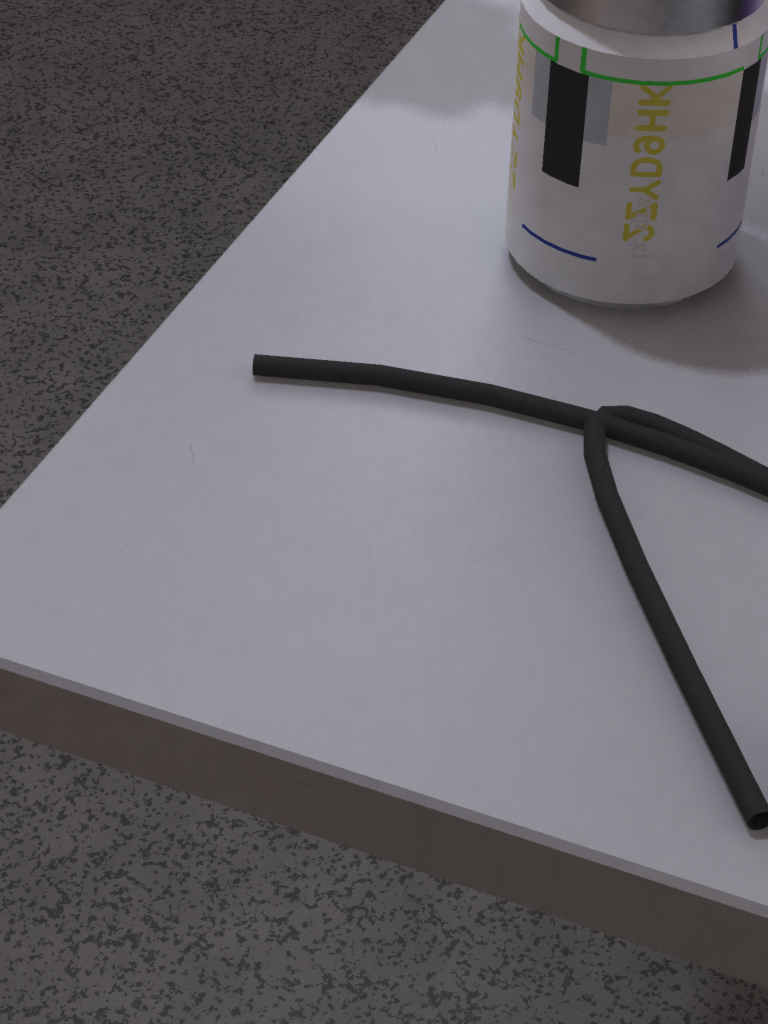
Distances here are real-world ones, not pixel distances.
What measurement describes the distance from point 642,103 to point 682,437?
0.343 ft

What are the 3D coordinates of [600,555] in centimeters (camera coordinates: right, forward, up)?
(6.3, 56.8, -1.3)

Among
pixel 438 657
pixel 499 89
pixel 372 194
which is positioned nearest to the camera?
pixel 438 657

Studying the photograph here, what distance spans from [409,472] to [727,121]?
15.3cm

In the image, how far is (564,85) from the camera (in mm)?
614

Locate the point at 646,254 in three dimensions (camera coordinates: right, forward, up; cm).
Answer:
(8.6, 64.2, 8.5)

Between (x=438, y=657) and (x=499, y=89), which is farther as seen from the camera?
(x=499, y=89)

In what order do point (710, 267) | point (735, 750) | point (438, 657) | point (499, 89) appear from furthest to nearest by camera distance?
1. point (499, 89)
2. point (710, 267)
3. point (438, 657)
4. point (735, 750)

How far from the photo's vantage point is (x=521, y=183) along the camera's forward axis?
2.146 ft

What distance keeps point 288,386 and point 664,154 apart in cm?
14.0

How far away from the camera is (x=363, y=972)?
4.446ft

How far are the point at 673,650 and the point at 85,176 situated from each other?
1718mm

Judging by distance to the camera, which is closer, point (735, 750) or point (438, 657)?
point (735, 750)

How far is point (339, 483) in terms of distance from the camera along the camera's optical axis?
59.1cm

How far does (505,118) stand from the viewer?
0.761m

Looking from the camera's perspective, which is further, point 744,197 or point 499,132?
point 499,132

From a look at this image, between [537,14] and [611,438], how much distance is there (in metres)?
0.136

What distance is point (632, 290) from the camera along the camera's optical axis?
652 mm

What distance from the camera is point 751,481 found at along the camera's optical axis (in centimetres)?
58.7

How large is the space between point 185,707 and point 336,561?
7.0cm

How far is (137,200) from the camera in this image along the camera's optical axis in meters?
2.113

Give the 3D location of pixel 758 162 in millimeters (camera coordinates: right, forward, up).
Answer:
(141, 739, 132)

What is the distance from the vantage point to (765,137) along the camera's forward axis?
753 millimetres
